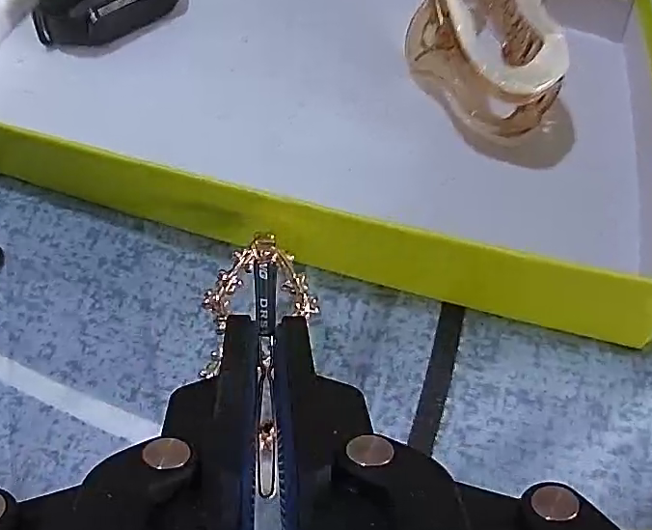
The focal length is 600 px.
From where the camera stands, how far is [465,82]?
177 millimetres

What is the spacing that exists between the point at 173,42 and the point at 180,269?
106mm

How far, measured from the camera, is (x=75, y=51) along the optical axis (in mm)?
218

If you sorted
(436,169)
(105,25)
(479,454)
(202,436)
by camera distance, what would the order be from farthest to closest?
(105,25)
(436,169)
(479,454)
(202,436)

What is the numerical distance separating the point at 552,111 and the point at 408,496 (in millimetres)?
166

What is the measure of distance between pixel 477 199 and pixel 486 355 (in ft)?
0.17

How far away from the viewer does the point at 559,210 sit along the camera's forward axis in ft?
0.58

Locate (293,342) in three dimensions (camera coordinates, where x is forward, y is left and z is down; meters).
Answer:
(0.110, 0.006, 0.014)

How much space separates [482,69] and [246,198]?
8.1 centimetres

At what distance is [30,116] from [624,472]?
22.8cm

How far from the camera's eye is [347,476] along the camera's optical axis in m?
0.08

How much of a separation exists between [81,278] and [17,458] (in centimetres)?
5.6

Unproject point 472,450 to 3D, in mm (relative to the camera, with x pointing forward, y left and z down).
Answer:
(139, -37, 46)

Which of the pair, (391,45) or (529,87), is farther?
(391,45)

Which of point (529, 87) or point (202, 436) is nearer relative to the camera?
point (202, 436)

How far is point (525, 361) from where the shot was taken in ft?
0.49

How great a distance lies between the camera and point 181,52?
0.710 feet

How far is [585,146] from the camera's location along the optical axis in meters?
0.19

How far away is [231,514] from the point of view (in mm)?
73

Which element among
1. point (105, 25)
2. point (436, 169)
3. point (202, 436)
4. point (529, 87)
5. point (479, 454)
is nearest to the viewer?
point (202, 436)

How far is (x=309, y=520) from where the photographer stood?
0.07m

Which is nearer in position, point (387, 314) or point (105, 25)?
point (387, 314)

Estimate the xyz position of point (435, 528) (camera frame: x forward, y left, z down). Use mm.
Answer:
(68, -14, 33)
